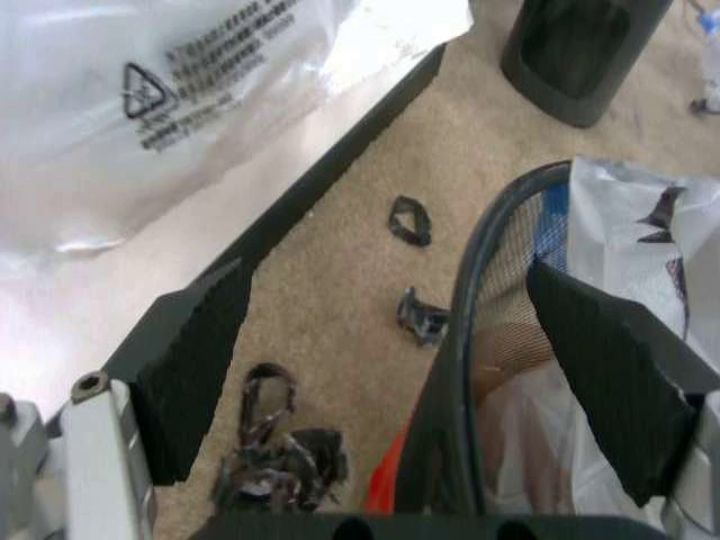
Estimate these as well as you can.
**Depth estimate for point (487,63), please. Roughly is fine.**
Maybe 31 in.

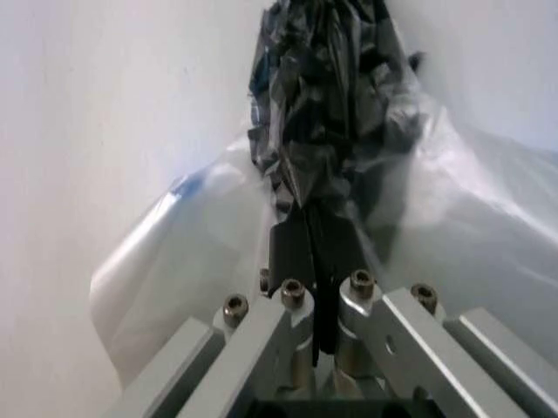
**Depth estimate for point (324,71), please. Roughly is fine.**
Maybe 5 in.

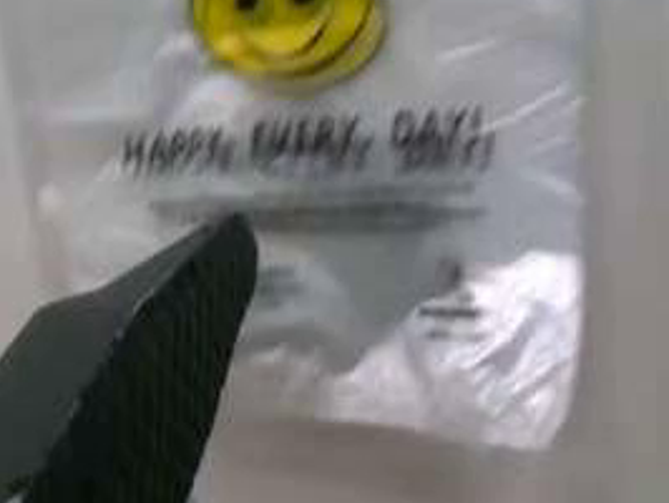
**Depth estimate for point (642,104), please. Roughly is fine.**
Maybe 17 in.

